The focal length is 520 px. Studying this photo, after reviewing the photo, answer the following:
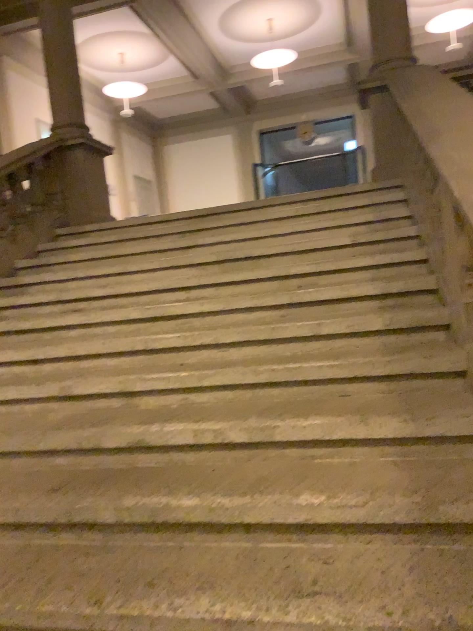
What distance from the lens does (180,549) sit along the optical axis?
1709mm

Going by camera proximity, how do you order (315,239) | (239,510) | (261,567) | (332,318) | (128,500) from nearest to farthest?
1. (261,567)
2. (239,510)
3. (128,500)
4. (332,318)
5. (315,239)

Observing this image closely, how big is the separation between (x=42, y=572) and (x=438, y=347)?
68.9 inches

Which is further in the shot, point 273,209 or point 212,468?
point 273,209

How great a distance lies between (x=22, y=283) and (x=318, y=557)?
10.2 feet

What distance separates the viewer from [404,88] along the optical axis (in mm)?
3469

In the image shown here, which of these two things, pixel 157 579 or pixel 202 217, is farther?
pixel 202 217

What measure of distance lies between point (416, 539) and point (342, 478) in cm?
29

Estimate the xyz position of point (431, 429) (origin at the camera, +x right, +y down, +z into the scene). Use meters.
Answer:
(0.69, 0.42, 1.84)

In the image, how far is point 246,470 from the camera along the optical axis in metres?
1.89

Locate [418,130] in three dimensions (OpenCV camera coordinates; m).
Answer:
(0.86, -0.84, 2.46)

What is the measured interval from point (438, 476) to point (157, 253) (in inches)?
111

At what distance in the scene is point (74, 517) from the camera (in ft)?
6.10

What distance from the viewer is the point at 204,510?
173 cm

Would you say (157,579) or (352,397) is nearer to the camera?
(157,579)

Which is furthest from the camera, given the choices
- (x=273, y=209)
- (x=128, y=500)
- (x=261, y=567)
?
(x=273, y=209)

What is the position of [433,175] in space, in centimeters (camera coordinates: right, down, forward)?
(105, -71, 277)

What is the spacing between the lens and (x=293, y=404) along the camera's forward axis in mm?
2160

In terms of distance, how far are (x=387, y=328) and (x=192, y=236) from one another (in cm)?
209

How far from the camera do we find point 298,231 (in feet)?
12.6

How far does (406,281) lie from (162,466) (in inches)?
62.9

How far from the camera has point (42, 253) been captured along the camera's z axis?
14.6 ft

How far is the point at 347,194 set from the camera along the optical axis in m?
4.24
